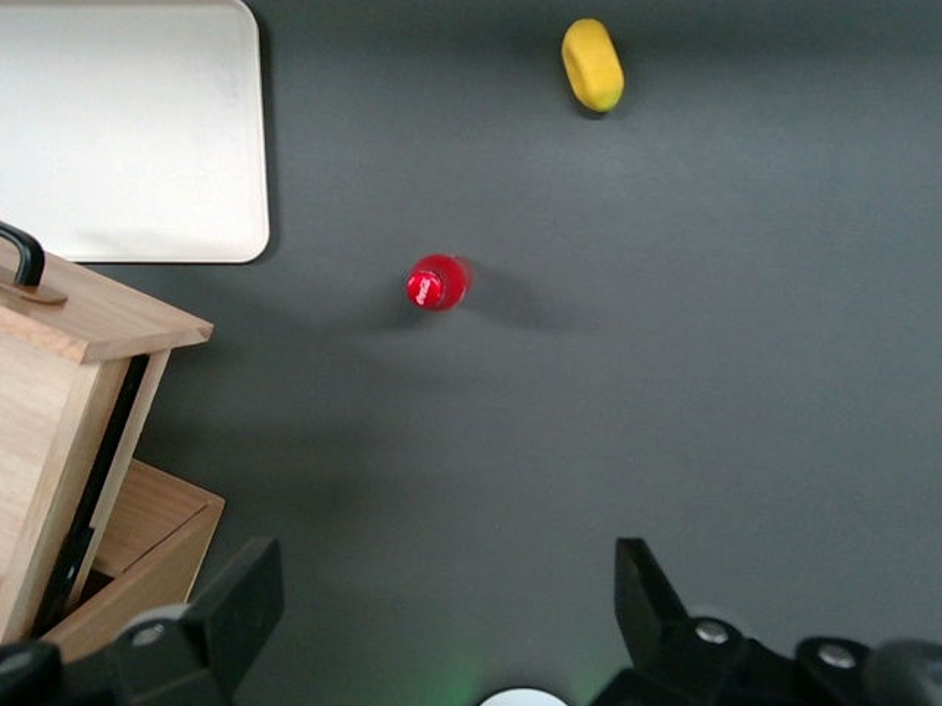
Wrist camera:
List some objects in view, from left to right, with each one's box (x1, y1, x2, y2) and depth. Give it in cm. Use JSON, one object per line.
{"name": "white tray", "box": [0, 0, 269, 262], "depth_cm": 59.6}
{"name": "wooden cabinet", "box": [0, 241, 212, 643], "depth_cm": 33.6}
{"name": "wooden cabinet", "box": [43, 460, 224, 662], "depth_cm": 59.1}
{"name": "red bottle", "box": [406, 254, 472, 312], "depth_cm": 44.3}
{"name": "yellow mango", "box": [562, 19, 624, 112], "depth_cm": 52.4}

